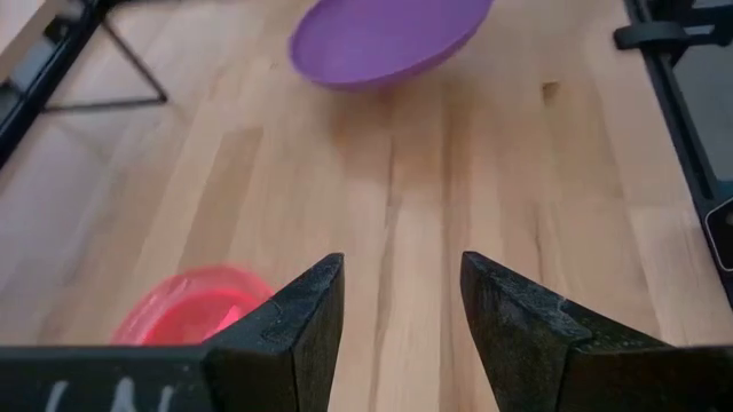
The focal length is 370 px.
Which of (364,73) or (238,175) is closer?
(364,73)

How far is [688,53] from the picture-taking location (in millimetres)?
337

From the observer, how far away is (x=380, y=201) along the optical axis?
1.059 feet

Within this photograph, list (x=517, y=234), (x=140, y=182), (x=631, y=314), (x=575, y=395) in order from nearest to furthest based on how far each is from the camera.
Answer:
1. (x=575, y=395)
2. (x=631, y=314)
3. (x=517, y=234)
4. (x=140, y=182)

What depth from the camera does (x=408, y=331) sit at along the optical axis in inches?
10.49

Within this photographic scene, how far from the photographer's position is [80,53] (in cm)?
54.6

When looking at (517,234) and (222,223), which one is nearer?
(517,234)

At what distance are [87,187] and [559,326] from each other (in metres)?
0.486

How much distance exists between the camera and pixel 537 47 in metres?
0.374

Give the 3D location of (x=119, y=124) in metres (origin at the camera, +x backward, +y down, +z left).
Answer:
(-0.447, -0.104, 0.304)

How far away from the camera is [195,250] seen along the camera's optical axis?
13.27 inches

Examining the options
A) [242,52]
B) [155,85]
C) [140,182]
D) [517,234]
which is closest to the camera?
[517,234]

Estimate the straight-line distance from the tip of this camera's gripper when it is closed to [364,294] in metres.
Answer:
0.183

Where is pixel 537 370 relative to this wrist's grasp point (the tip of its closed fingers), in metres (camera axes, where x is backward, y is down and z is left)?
(0.043, 0.010, -0.020)

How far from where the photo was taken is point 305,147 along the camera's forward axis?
371mm

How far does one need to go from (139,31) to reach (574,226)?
62.4 centimetres

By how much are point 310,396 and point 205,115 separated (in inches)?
16.52

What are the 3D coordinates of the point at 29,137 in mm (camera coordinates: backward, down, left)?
(-468, -92, 433)

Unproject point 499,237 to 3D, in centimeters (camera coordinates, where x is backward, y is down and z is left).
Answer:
(-28.7, 2.1, -10.1)

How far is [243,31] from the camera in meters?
0.490

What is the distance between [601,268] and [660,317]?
44mm

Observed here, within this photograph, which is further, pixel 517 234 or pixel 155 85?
pixel 155 85

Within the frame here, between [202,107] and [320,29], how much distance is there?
0.571 feet

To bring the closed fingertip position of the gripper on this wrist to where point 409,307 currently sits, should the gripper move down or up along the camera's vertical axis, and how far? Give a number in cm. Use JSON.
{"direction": "down", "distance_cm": 5.3}

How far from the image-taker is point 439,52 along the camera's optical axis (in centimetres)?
28.2

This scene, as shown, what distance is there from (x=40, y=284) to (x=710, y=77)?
25.28 inches

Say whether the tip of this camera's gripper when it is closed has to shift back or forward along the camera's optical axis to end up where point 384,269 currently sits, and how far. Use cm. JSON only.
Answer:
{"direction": "forward", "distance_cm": 18.3}
